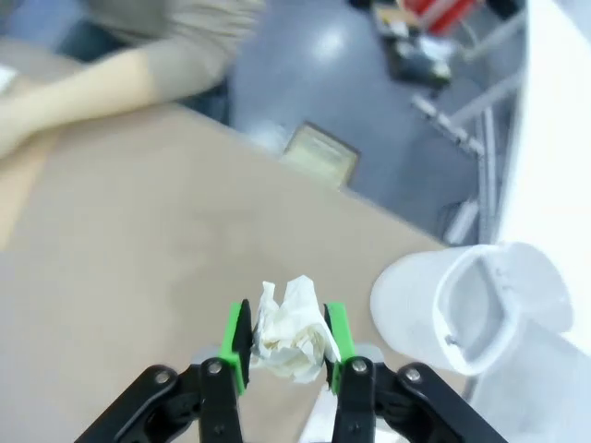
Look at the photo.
what depth is the white bin @ (x=462, y=309) at
I need it in cm.
41.6 centimeters
How much distance separates the camera from the spot at (x=219, y=255)? I need it in cm.
38.4 centimeters
Tell me the distance between the white bin @ (x=462, y=309) and the spot at (x=220, y=377). I need it in cm.
41.4 centimeters
From where this photo was taken, how far away is the spot at (x=340, y=360)? I need it in cm.
10.4 centimeters
quick q: the spot at (x=220, y=377) farther from cam than the spot at (x=398, y=12)?
Nope
whether the spot at (x=242, y=31) is farther from the viewer than the spot at (x=470, y=221)
Nope
